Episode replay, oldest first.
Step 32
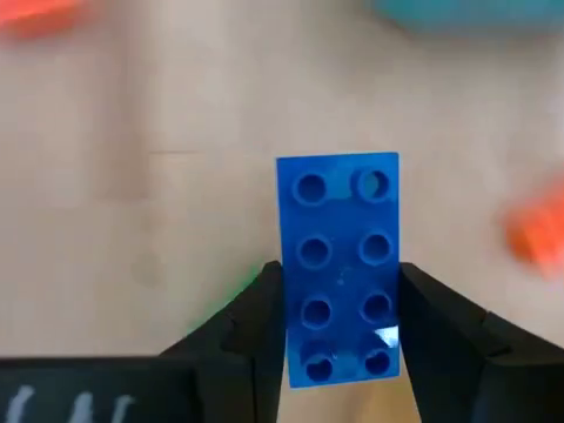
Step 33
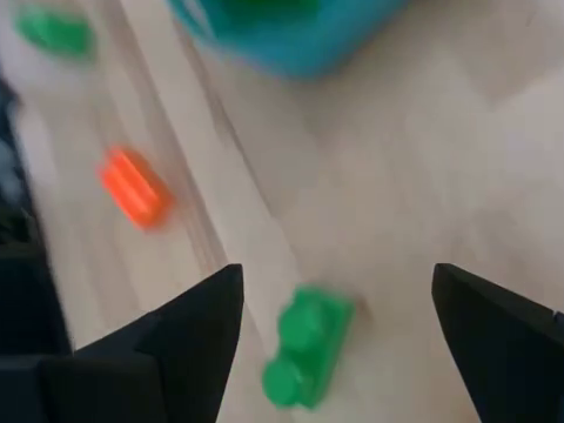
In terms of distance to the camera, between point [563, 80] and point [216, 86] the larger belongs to point [216, 86].
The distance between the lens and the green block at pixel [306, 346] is 198 millimetres.
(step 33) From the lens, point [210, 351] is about 79 millimetres away.
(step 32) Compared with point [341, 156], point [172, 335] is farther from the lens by 100 millimetres.
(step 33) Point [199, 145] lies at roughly 293 millimetres from the camera.
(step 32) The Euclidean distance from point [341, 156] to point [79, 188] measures 137 millimetres.
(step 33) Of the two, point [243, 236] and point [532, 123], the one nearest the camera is point [532, 123].
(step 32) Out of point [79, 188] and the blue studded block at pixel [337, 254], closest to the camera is the blue studded block at pixel [337, 254].
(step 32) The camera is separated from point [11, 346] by 179 millimetres.
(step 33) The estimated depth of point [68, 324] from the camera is 354 millimetres.
